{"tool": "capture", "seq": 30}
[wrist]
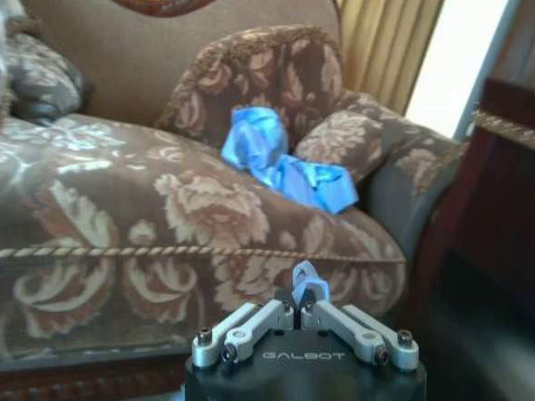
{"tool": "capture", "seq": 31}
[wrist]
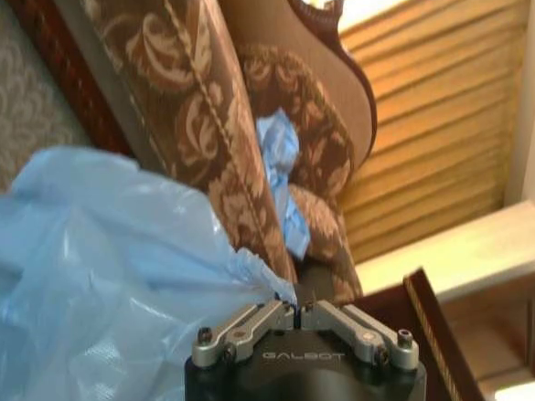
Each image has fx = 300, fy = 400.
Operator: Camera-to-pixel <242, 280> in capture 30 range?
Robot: Maybe 66.1 cm.
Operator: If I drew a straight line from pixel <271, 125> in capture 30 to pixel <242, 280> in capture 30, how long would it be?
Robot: Roughly 55.0 cm.
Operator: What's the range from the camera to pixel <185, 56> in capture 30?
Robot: Pixel <185, 56> in capture 30 sits about 128.5 cm away.
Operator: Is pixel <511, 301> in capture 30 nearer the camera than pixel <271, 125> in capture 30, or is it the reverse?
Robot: Going with pixel <511, 301> in capture 30.
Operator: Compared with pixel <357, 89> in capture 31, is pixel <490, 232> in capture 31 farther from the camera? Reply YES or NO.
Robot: YES
